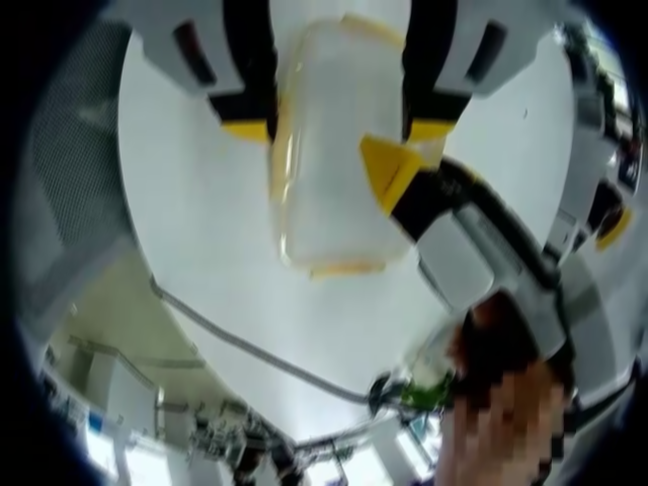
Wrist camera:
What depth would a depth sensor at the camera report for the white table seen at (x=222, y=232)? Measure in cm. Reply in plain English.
19.5 cm, roughly.

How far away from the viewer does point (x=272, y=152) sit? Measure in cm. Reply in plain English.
Depth: 17.4 cm.

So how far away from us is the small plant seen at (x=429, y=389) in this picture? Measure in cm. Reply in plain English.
It's 39.2 cm away.

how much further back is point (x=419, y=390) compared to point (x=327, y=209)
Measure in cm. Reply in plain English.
That's about 18.7 cm.

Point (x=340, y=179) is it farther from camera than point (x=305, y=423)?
nope

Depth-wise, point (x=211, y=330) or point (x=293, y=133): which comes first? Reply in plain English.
Point (x=293, y=133) is closest.

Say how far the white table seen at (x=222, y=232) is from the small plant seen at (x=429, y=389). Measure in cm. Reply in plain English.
Close to 55.4 cm.

